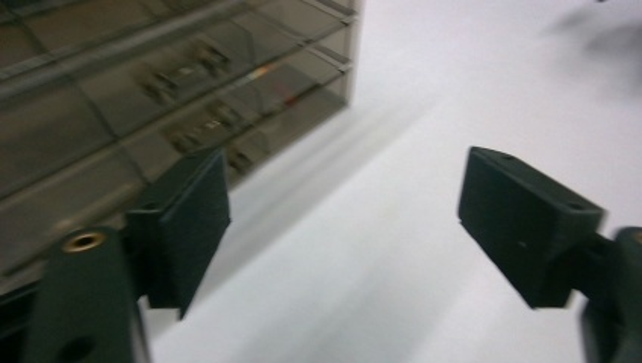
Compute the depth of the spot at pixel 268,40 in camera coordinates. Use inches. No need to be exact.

Seen from the camera, the spot at pixel 268,40 lies at a depth of 6 in.

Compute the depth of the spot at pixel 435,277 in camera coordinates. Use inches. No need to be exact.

Seen from the camera, the spot at pixel 435,277 lies at a depth of 7 in.

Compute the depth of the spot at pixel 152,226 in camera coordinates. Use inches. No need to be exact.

Seen from the camera, the spot at pixel 152,226 lies at a depth of 3 in.

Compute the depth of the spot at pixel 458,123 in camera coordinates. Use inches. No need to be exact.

Seen from the camera, the spot at pixel 458,123 lies at a depth of 10 in.

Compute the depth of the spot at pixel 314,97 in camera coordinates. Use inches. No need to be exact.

Seen from the camera, the spot at pixel 314,97 lies at a depth of 9 in.

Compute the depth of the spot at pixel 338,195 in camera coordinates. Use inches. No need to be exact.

Seen from the camera, the spot at pixel 338,195 lies at a depth of 8 in.

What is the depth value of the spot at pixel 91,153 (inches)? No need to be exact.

The camera sees the spot at pixel 91,153 at a depth of 5 in.

